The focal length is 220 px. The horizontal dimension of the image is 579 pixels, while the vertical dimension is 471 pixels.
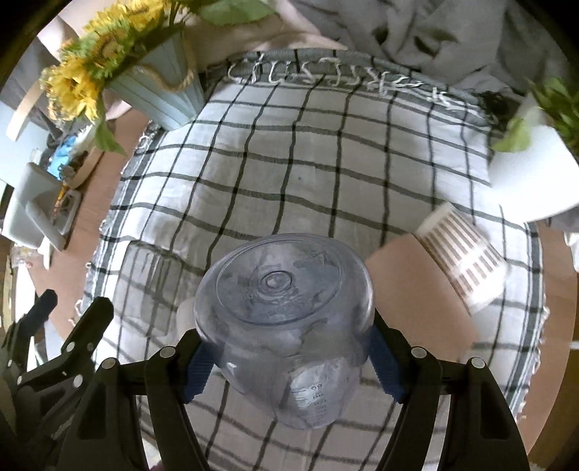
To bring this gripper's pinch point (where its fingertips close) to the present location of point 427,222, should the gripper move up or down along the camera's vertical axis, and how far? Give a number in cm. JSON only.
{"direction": "up", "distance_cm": 6.0}

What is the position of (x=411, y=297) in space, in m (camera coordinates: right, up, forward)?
(0.088, -0.036, 0.146)

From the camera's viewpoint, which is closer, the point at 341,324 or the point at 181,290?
the point at 341,324

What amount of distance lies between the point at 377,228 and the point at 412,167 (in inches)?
3.88

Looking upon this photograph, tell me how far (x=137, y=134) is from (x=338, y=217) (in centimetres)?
44.7

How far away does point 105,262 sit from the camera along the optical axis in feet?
0.861

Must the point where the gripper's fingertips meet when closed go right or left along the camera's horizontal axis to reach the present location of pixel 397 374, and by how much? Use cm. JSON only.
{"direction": "right", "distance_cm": 3.6}

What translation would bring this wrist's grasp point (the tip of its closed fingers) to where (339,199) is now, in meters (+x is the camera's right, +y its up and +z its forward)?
(0.050, 0.090, 0.106)

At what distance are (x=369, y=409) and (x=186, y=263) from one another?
259 mm

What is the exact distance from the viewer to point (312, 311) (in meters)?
0.082

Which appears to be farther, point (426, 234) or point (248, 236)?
point (248, 236)

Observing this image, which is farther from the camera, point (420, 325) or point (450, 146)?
point (450, 146)

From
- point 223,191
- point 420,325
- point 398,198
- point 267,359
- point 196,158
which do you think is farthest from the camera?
point 196,158

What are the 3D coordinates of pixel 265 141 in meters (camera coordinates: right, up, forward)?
(-0.036, 0.143, 0.270)

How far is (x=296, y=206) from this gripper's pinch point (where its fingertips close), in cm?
13.8

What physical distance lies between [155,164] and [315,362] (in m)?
0.365

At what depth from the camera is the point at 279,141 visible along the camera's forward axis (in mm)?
266

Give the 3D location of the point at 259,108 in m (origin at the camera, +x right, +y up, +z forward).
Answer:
(-0.051, 0.214, 0.290)

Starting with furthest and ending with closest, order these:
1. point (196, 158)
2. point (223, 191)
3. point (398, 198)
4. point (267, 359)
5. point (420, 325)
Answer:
point (196, 158), point (223, 191), point (398, 198), point (420, 325), point (267, 359)

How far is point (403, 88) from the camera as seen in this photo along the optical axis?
25.0 centimetres

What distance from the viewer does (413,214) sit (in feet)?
0.722

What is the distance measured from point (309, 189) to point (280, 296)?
0.584 ft

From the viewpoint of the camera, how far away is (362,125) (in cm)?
25.7

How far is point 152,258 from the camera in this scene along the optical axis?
0.249m

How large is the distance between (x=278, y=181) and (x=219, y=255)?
0.108 m

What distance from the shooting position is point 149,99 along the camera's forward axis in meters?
0.222

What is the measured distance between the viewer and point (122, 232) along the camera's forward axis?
0.268 m
